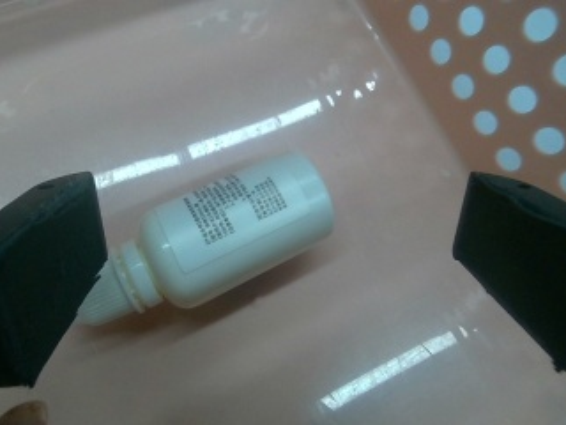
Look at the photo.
[request] How much distance separates the camera from the surface at <137, 346>, in cm?
[reply] 11.9
[request] distance camera the white bottle at <227, 232>
Answer in cm.
[reply] 10.1
[request] Checking: how far is the surface at <306, 255> from my camera right now, in cm?
[reply] 13.6
[request] I need the depth offset of the surface at <296, 170> relative to the surface at <506, 190>, please. Answer in cm.
[reply] 3.0
[request] From the camera, how far is the surface at <338, 394>, in cm?
[reply] 12.9
